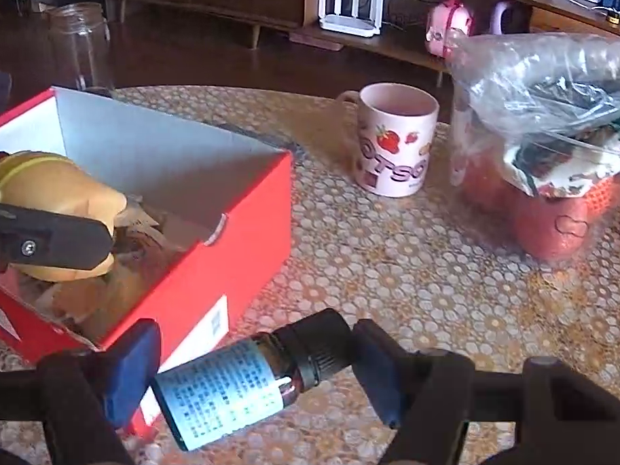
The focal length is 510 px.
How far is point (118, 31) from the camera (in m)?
2.36
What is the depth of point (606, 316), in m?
0.37
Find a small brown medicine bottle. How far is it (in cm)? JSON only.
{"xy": [240, 383], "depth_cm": 11.9}
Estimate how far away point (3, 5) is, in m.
2.85
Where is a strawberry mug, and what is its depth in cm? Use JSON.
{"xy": [398, 150], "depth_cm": 46.9}
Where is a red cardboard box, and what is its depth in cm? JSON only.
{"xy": [221, 180], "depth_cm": 42.1}
